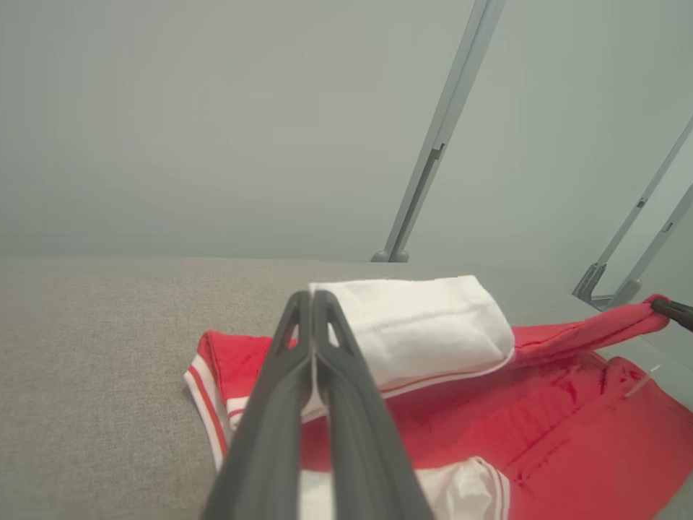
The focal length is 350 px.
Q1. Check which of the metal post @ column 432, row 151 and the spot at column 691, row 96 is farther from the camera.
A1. the spot at column 691, row 96

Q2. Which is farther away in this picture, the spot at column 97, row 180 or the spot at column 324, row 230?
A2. the spot at column 324, row 230

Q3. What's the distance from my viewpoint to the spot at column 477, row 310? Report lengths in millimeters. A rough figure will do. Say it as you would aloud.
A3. one hundred seventy-five millimetres

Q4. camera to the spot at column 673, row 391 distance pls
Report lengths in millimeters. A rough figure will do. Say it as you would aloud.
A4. three hundred eighty-nine millimetres

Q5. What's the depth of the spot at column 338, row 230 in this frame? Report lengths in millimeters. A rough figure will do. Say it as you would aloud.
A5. seven hundred forty-nine millimetres

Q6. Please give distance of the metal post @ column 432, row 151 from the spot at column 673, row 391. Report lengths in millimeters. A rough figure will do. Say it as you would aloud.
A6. five hundred fifty-three millimetres

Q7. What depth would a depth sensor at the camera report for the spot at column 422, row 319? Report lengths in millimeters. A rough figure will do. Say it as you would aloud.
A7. one hundred fifty-seven millimetres

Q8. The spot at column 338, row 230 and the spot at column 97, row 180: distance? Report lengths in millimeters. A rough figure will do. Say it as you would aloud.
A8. four hundred thirty-five millimetres

